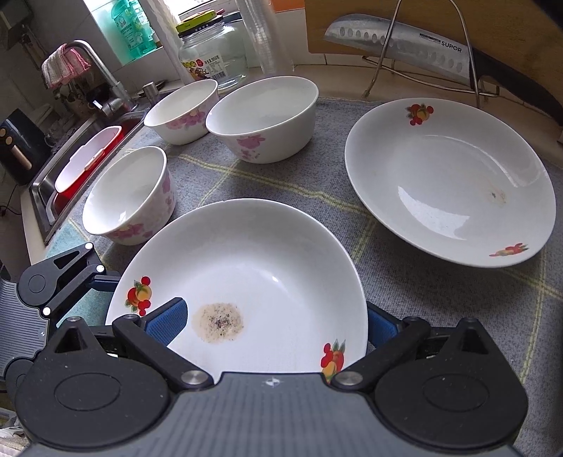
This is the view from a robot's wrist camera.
The distance from the camera to the point at (272, 221) comes out to 16.9 centimeters.
A string stretched from the brown stain @ (219, 322) to the point at (328, 58) would measure 42.0 centimeters.
Depth-wise, of the point at (378, 146) and the point at (316, 38), the nearer is the point at (378, 146).
Comparing the point at (70, 166) with the point at (130, 305), the object at greater depth is the point at (70, 166).
Between the point at (328, 58) and the brown stain @ (219, 322), the greater distance from the camera belongs to the point at (328, 58).
Measured from the camera, the point at (241, 279) is 17.5 centimeters away.
